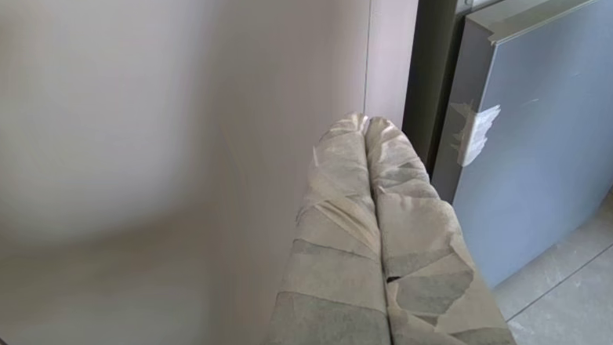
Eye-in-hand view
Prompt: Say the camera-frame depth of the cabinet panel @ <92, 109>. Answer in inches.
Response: 17

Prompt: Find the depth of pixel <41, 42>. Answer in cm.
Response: 37

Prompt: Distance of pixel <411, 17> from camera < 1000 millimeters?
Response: yes

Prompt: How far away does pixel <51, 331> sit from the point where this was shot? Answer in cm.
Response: 58

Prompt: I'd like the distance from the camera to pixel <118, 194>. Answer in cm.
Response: 50

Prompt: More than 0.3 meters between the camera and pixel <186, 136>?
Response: yes

